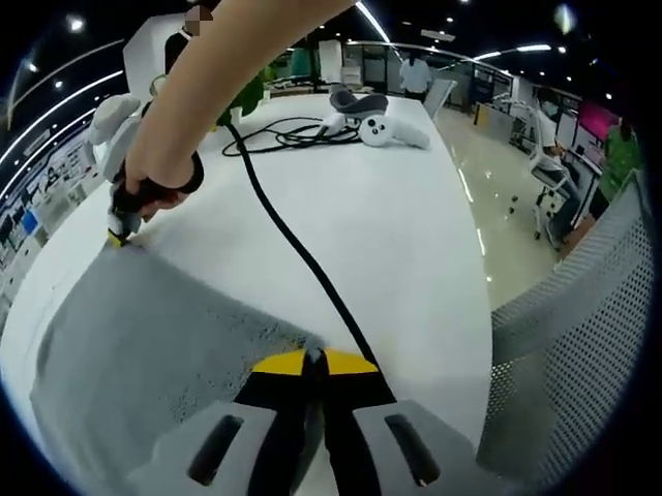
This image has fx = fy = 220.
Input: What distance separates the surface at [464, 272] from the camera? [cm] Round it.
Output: It's roughly 16 cm from the lens.
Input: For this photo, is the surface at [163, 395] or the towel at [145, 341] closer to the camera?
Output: The surface at [163, 395] is the nearer one.
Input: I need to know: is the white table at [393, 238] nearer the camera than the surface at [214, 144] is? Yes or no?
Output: Yes.
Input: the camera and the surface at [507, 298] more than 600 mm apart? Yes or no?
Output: Yes.
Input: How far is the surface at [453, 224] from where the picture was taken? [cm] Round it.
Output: Depth: 21 cm.
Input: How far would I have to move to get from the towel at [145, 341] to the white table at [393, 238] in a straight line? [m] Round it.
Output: approx 0.24 m
